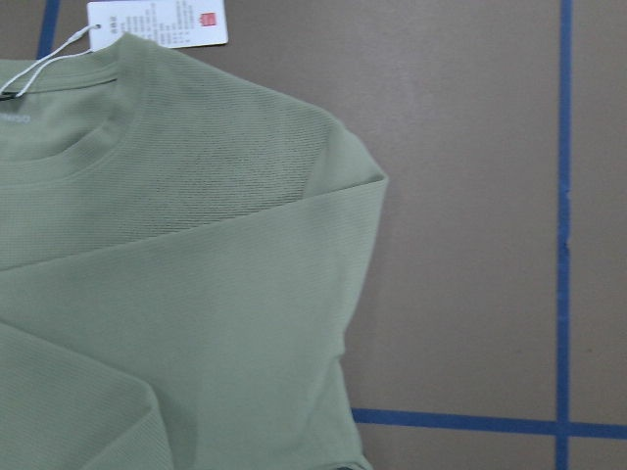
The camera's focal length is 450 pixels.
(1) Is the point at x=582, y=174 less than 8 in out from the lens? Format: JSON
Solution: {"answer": false}
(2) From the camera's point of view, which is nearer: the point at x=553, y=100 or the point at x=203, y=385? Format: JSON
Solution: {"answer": "point at x=203, y=385"}
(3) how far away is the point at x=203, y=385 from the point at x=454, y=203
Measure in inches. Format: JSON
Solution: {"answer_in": 8.8}
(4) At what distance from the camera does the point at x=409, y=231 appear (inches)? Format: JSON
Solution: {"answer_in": 13.2}
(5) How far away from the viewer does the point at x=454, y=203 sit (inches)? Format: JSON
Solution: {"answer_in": 13.4}
